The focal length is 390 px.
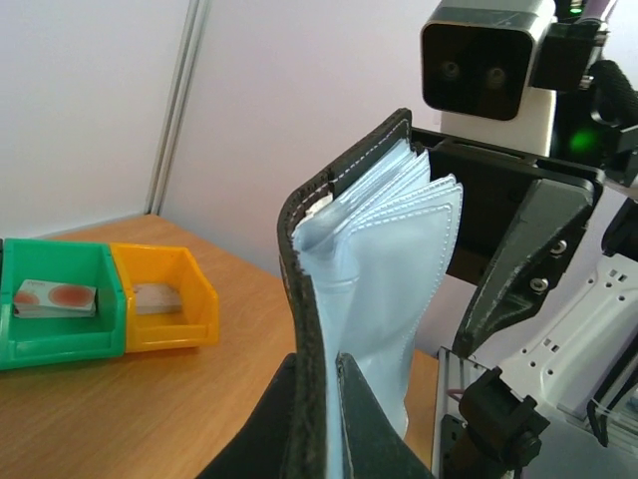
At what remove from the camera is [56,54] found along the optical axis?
584 millimetres

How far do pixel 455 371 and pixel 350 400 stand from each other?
0.74 metres

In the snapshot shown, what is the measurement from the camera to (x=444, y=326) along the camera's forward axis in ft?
2.55

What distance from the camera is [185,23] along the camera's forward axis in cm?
78.7

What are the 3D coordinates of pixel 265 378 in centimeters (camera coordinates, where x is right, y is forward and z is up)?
(-7.0, 54.4, -19.8)

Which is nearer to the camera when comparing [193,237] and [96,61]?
[96,61]

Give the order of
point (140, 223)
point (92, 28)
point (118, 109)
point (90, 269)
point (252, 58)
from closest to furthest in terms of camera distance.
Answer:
point (90, 269) → point (92, 28) → point (118, 109) → point (252, 58) → point (140, 223)

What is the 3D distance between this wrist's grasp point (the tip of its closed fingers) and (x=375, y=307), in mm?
30

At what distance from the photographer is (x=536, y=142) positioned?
6.88 inches

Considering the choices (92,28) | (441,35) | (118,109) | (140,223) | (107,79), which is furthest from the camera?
(140,223)

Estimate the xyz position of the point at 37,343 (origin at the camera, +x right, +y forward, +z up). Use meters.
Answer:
(-0.297, 0.412, -0.114)

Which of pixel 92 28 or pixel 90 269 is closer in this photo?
pixel 90 269

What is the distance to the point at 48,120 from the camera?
0.62 metres

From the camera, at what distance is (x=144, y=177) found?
0.88 metres

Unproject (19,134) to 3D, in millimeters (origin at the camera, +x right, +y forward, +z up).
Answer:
(-448, 584, 154)

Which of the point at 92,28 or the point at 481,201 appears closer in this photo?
the point at 481,201

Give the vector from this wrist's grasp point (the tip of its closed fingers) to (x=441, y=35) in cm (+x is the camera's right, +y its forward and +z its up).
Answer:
(4.7, 5.3, 11.1)

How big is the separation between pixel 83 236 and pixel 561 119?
76.9cm

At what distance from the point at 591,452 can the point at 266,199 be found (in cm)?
73.6

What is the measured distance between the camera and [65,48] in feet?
1.94

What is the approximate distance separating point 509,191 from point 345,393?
13.5cm

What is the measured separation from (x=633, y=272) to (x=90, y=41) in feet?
2.68

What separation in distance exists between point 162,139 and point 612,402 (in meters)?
1.02

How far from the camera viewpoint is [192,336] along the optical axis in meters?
0.52

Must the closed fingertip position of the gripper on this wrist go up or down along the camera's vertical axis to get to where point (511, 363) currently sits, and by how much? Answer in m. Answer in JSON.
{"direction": "down", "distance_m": 0.115}

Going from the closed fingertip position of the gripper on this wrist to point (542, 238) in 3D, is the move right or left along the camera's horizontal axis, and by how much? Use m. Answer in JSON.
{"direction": "right", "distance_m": 0.085}

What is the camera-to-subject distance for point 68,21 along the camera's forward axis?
578 millimetres
